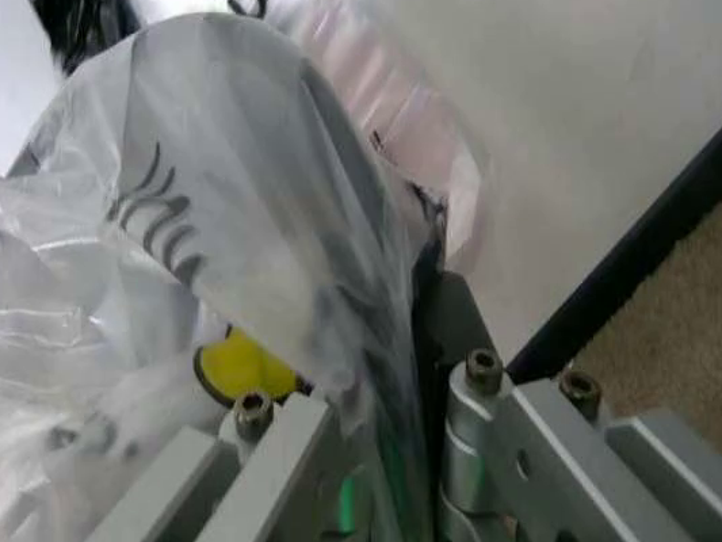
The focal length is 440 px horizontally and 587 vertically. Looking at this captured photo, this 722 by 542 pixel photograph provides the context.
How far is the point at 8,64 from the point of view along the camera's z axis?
1.337 feet

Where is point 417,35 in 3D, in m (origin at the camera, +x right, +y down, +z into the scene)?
(0.054, -0.171, 0.430)

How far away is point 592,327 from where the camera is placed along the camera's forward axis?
528 millimetres

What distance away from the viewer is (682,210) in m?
0.496

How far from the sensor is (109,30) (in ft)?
1.212

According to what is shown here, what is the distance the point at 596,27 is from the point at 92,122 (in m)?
0.461

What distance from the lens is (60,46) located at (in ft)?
1.222

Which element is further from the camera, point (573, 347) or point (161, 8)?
point (573, 347)

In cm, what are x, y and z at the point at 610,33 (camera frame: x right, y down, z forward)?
(24.3, -17.4, 44.5)

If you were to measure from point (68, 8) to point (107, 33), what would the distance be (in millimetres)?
37

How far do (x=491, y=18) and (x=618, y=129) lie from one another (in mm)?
163

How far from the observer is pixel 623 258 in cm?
50.8

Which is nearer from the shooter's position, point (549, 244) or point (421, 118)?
point (421, 118)

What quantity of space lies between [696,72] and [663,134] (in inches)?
2.00

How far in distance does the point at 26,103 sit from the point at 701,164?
2.287 feet

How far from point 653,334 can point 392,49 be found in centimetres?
36.3

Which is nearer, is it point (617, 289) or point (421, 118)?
point (421, 118)

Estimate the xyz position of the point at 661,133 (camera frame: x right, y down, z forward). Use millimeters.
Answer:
(311, -107, 476)

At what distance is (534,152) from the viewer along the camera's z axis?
1.546ft

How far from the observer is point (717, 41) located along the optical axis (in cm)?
45.5

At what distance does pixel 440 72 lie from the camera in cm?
44.1
